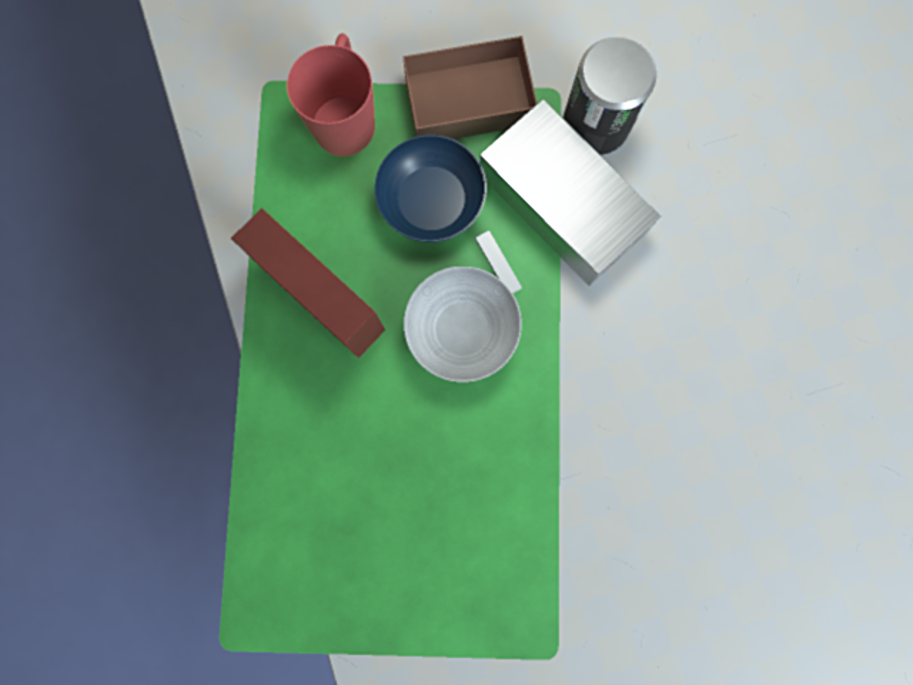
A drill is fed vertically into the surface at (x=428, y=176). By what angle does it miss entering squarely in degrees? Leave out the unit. 0
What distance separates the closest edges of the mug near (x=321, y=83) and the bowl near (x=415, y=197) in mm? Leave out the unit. 33
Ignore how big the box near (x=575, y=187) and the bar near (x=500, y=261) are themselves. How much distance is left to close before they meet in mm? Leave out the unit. 38
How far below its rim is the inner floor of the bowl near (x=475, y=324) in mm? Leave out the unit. 32
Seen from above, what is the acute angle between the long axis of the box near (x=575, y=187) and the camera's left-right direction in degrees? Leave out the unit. 47
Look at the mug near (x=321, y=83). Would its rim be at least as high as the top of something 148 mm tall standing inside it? no
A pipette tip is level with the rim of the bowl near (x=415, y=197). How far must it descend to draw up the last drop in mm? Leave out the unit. 30
